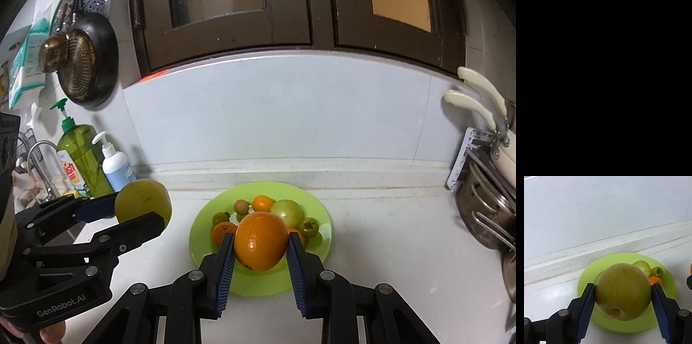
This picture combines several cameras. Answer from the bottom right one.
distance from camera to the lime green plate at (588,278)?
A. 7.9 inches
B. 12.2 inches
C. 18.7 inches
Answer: B
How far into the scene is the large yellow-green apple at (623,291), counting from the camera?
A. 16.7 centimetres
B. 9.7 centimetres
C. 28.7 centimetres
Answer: B
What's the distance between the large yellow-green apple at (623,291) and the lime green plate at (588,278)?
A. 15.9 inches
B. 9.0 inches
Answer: B
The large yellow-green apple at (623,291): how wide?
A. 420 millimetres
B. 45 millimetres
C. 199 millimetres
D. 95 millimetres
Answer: B
